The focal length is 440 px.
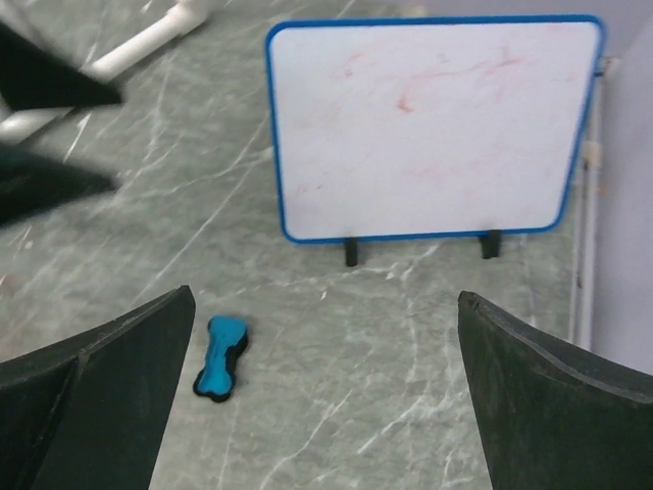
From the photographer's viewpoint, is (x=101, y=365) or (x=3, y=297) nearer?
(x=101, y=365)

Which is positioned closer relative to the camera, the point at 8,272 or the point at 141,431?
the point at 141,431

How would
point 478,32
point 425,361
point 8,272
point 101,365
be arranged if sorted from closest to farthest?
point 101,365 < point 478,32 < point 425,361 < point 8,272

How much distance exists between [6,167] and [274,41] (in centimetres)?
23.3

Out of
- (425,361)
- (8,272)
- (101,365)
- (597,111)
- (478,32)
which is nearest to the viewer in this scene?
(101,365)

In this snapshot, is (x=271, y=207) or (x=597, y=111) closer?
(x=271, y=207)

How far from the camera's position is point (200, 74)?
57.4 centimetres

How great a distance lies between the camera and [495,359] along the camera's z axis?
110 millimetres

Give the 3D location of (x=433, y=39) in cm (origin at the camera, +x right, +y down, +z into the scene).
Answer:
(9.2, -17.8, 37.8)

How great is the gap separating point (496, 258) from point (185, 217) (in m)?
0.351

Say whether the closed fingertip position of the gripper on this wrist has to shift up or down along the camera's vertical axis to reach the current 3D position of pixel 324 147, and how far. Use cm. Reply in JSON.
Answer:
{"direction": "up", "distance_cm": 11.1}

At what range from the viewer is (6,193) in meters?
0.230

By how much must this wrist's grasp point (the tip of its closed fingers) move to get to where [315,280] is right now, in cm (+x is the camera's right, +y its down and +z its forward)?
(-1.0, 2.0, 32.8)

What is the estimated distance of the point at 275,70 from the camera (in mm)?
386

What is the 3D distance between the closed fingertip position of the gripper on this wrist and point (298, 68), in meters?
0.293

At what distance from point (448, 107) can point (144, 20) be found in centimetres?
45.1

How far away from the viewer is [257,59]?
0.582m

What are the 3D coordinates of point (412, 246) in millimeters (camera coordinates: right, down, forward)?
(96, 2, 490)

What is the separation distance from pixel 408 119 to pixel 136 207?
0.318m

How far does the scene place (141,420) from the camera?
114mm

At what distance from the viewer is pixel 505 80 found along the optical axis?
39.7 centimetres

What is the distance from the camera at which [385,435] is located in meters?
0.424

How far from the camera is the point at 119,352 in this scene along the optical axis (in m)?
0.103

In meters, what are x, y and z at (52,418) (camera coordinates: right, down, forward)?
(-0.049, 0.031, 0.080)

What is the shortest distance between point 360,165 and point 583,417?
0.376 meters

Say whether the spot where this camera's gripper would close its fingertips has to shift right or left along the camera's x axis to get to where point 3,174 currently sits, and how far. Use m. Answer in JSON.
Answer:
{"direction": "left", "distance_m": 0.160}

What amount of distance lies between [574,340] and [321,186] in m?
0.311
